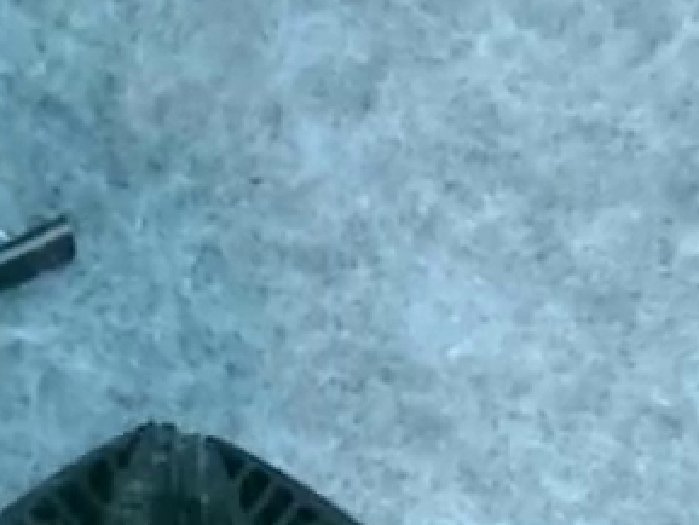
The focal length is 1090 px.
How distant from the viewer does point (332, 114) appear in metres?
0.122

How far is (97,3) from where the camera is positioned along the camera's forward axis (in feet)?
0.387

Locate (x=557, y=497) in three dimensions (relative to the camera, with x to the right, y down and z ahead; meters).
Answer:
(0.025, 0.028, 0.132)

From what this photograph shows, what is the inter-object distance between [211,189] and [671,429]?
2.42 inches

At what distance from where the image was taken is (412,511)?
0.425ft

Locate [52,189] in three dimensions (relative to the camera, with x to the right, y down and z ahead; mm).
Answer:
(-33, -8, 119)

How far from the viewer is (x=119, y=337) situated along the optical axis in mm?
122

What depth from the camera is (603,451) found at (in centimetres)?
13.2

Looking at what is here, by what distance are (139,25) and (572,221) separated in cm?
5.4

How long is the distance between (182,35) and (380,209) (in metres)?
0.029

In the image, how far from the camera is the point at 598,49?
0.410 ft

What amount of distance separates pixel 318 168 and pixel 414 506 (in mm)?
42

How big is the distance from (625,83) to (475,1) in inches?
0.77

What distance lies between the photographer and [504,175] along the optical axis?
0.125 metres

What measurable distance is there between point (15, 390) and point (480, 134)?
2.37 inches

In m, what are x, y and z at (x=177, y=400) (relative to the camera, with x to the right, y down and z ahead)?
(-0.020, 0.016, 0.124)

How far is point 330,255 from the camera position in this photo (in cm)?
12.4

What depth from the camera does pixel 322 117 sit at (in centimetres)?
12.2
